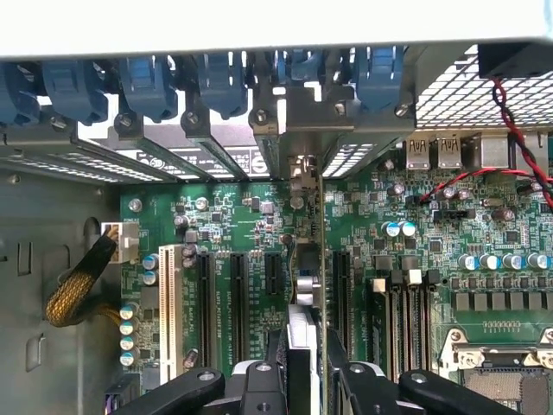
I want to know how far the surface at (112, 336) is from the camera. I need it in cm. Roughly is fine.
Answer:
21
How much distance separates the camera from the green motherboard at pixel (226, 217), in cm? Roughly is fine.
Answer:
21
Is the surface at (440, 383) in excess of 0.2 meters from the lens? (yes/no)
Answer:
no
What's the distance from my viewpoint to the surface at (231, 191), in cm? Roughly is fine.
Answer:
21
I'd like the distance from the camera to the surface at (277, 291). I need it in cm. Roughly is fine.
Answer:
20
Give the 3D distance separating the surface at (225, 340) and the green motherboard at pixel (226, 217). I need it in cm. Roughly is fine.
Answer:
8
